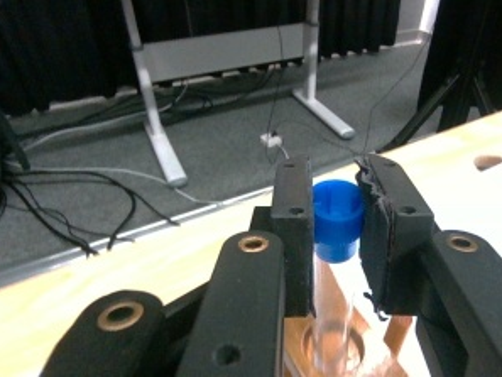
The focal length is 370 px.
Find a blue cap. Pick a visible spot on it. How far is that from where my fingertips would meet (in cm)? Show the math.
Where the fingertips would meet: pixel (332, 198), depth ≈ 11.4 cm
Blue cap: pixel (338, 207), depth ≈ 9.2 cm
Ahead = object depth − fingertip depth = 9.2 − 11.4 = -2.2 cm
Right of the fingertips ≈ 0.0 cm
Down from the fingertips ≈ 0.1 cm
Total distance = √(ahead² + right² + down²) = √((-2.2)² + 0.0² + 0.1²) = 2.2 cm
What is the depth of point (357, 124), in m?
1.728
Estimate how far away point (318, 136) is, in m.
1.625
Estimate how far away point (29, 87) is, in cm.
166.0
